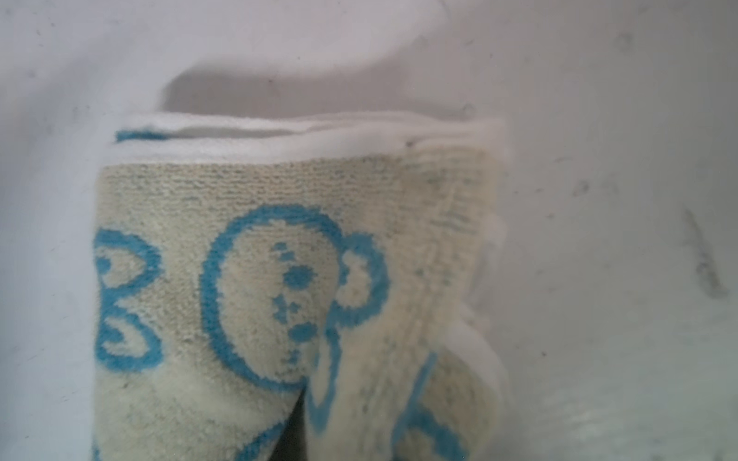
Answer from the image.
Given pixel (25, 293) and pixel (509, 366), the farther one from the lens is pixel (25, 293).
In this image, the depth of pixel (367, 78) is roughly 3.3 inches.
The z-distance from the camera to the towel @ (276, 285) is 3.1 inches.
The photo places pixel (680, 161) at a depth of 2.9 inches.
The depth at pixel (175, 237) is 3.2 inches.
The camera's distance to pixel (193, 98) comes out to 3.6 inches.
